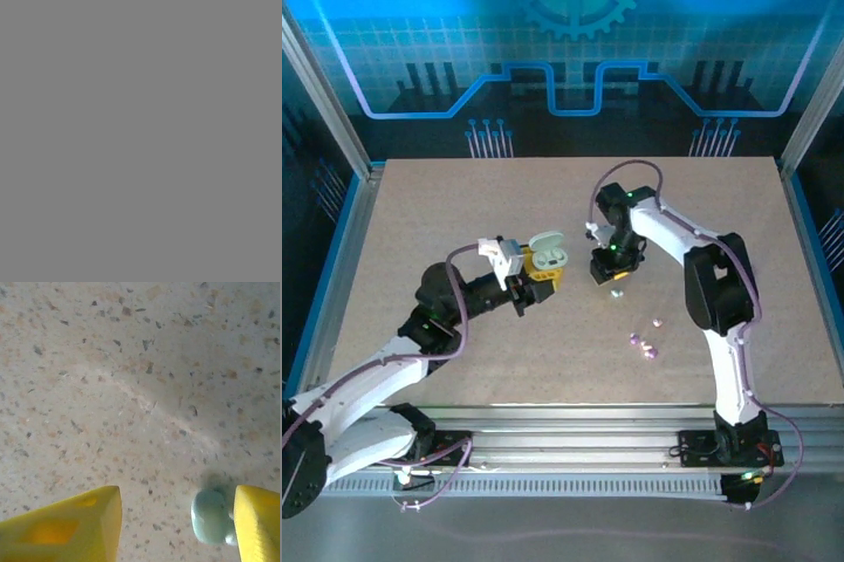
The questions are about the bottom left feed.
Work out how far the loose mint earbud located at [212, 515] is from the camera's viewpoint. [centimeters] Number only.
11.8
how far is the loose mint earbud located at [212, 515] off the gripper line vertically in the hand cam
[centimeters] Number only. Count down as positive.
2.4
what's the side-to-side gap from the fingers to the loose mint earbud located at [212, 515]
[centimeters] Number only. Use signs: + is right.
1.4
